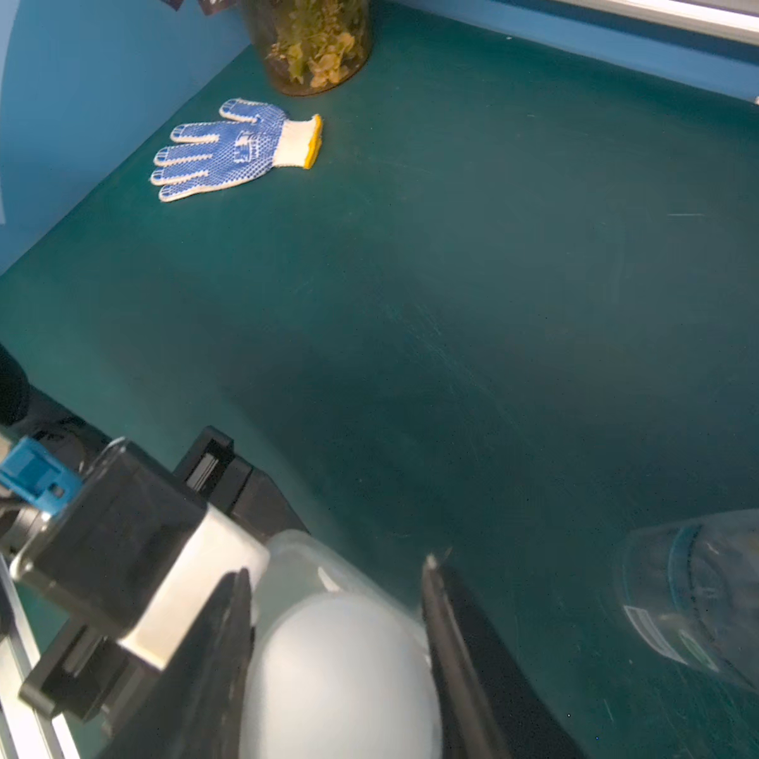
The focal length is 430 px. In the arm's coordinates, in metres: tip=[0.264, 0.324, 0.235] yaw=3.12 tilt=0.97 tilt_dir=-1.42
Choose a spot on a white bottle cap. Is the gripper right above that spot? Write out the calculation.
White bottle cap: pixel (340, 671)
Spot straight below the gripper: (403, 600)
Offset right in the picture ~ 0.006 m (measured parallel to the ground, though from here the point appears left of the landing spot)
Offset up in the picture ~ -0.010 m
Picture right, in the arm's axes = (cos(yaw), sin(yaw)) = (cos(3.12), sin(3.12)) = (-1.000, 0.022)
Picture up, in the arm's axes = (-sin(yaw), cos(yaw)) = (-0.022, -1.000)
Move = offset right * picture right + offset up * picture up = 0.006 * (-1.000, 0.022) + (-0.010) * (-0.022, -1.000) = (-0.006, 0.010) m
New position = tip + move = (0.264, 0.324) + (-0.006, 0.010) = (0.258, 0.334) m
Distance to move = sqrt((-0.006)**2 + 0.010**2) = 0.012 m
Lined up (within 0.02 m)? 0.012 < 0.02, so yes
